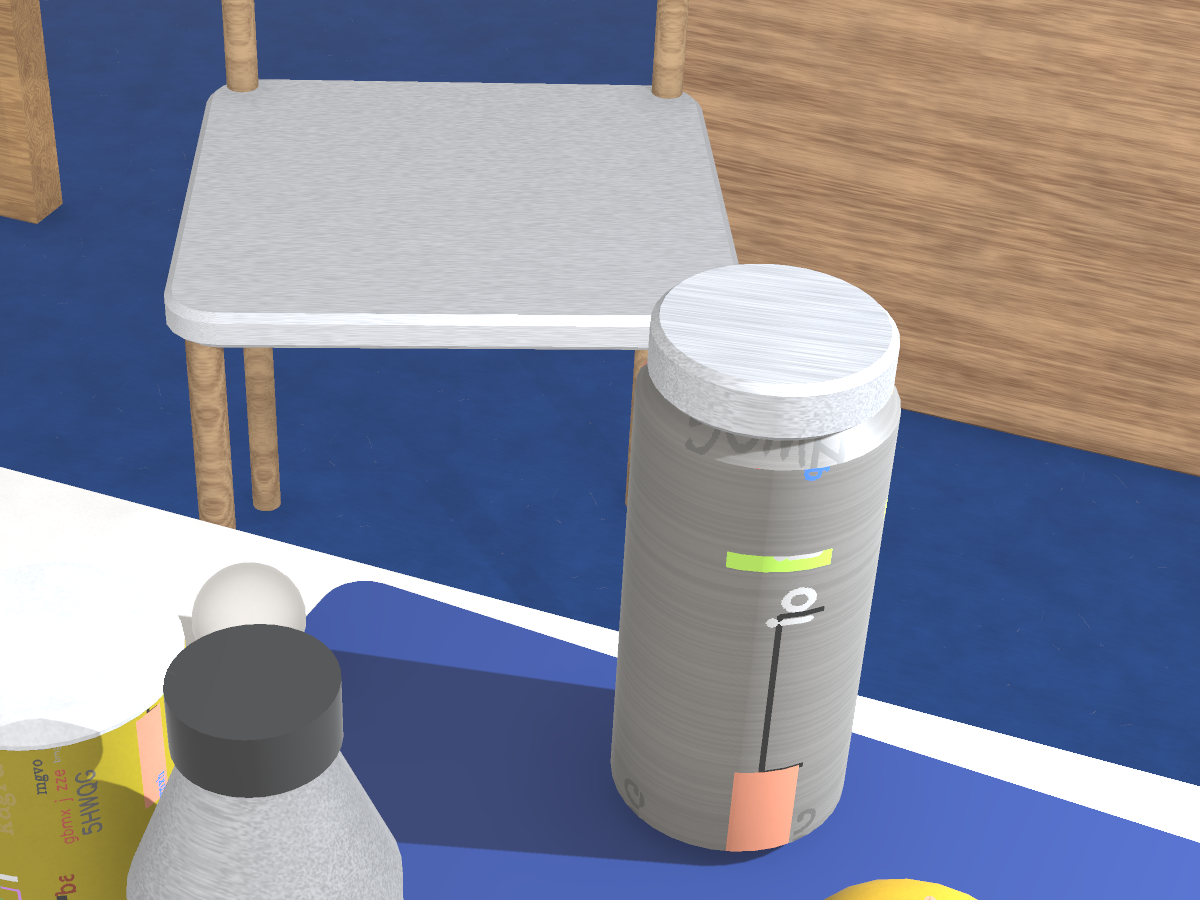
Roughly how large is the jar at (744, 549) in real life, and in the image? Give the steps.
Real size ≈ 15.1 cm
Edges: (699, 846), (788, 266)
Size in pixels = sqrt((788 - 699)^2 + (846 - 266)^2) = 587 px
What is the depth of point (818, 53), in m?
2.093
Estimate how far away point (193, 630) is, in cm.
57.4
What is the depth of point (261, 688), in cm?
34.7
